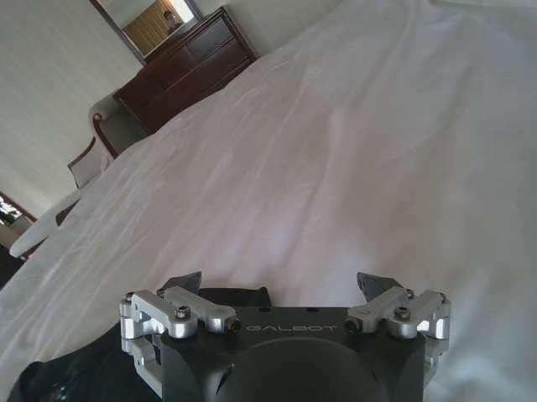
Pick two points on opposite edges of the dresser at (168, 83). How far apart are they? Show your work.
Real span ≈ 113.9 cm
Opposite edges: (129, 111), (240, 34)
Span in pixels = √((240 - 129)² + (111 - 34)²) = 135 px
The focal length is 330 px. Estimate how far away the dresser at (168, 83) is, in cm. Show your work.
Distance from the camera = focal length · real span / span in pixels = 330 · 113.9 / 135 = 278.4 cm
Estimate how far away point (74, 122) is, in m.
3.328
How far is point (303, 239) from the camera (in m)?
0.305
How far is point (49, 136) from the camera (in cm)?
340.5
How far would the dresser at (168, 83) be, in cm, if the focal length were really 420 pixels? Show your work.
Distance from the camera = focal length · real span / span in pixels = 420 · 113.9 / 135 = 354.4 cm
